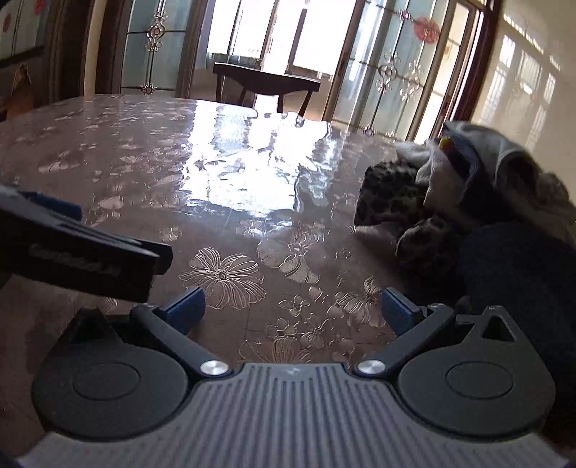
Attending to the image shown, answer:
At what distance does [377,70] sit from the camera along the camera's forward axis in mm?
1918

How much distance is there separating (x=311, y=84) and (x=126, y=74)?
216.5cm

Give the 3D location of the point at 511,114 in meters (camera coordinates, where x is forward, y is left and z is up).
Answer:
(1.396, -1.638, 0.837)

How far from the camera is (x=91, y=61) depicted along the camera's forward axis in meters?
1.71

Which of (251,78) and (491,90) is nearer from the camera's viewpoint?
(251,78)

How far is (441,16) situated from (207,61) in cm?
213.4

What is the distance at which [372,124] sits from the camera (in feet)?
7.25

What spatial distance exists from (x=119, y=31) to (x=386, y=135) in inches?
111.75

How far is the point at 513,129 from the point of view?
138.3 cm

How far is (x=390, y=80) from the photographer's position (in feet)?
6.43

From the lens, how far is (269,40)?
1.90 m

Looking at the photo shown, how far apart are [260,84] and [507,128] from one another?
5.875ft

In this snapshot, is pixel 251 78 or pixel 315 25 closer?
pixel 251 78

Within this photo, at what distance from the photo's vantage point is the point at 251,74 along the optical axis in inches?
42.24

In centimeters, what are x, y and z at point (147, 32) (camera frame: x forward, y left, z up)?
(180.5, 139.5, 186.3)

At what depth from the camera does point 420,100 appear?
2.03 metres

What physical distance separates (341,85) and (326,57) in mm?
287

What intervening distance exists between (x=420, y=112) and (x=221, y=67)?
1818mm

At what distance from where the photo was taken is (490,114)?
5.385ft

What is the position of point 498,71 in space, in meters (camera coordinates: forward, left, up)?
(1.483, -1.731, 1.300)

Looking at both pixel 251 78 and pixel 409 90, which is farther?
pixel 409 90
